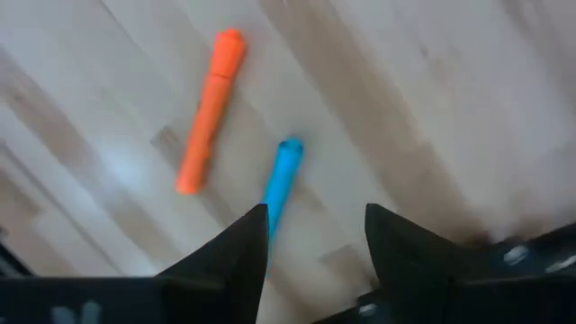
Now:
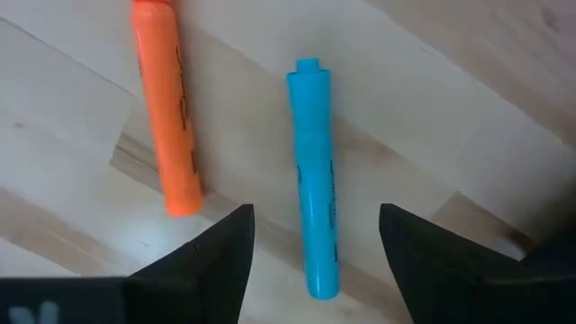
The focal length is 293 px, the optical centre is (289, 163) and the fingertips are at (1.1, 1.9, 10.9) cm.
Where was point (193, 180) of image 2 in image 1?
[200, 174]
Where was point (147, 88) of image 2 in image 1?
[198, 117]
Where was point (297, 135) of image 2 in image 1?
[271, 177]
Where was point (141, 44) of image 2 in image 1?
[206, 95]
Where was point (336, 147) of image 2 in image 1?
[291, 192]
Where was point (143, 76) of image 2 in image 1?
[199, 110]
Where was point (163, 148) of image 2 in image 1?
[192, 151]
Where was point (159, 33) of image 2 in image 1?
[218, 93]
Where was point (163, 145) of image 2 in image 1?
[192, 150]
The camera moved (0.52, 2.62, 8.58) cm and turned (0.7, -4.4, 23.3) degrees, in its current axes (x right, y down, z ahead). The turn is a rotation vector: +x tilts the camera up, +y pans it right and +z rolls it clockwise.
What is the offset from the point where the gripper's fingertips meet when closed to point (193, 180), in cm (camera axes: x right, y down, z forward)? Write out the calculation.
Same point in image 1: (200, 174)
Lens distortion: small
Without the rotation = (200, 174) rotated by (-0.7, 4.4, -23.3) degrees = (235, 207)
Parallax in x = 235 - 193 = 42 px
Pixels from centre = 235 - 289 = -54 px
Depth = (focal length * move right - pixels from centre * move ahead) / parallax = (293 * 0.52 - (-54) * 8.58) / 42 = (152.36 - (-463.32)) / 42 = 615.68 / 42 = 14.7 cm
Right of the camera = (x - centre x) * depth / focal length = (193 - 289) * 14.7 / 293 = -4.8 cm
Down from the camera = (y - centre y) * depth / focal length = (180 - 163) * 14.7 / 293 = 0.9 cm
From the fingertips = (right, down, depth) - fingertips = (-4.8, 0.9, 14.7) - (1.1, 1.9, 10.9) = (-5.9, -1.0, 3.8) cm
Would the fingertips close on that exact spot? no
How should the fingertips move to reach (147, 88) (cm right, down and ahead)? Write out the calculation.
Same point in image 1: (198, 117)
Lens distortion: small
Without the rotation = (198, 117) rotated by (-0.7, 4.4, -23.3) degrees = (212, 156)
Parallax in y = 156 - 88 = 68 px
Pixels from centre = 156 - 163 = -7 px
Depth = (focal length * move down - pixels from centre * move ahead) / parallax = (293 * 2.62 - (-7) * 8.58) / 68 = (767.66 - (-60.06)) / 68 = 827.72 / 68 = 12.2 cm
Right of the camera = (x - centre x) * depth / focal length = (147 - 289) * 12.2 / 293 = -5.9 cm
Down from the camera = (y - centre y) * depth / focal length = (88 - 163) * 12.2 / 293 = -3.1 cm
From the fingertips = (right, down, depth) - fingertips = (-5.9, -3.1, 12.2) - (1.1, 1.9, 10.9) = (-7.0, -5.0, 1.3) cm
Would the fingertips close on that exact spot? no
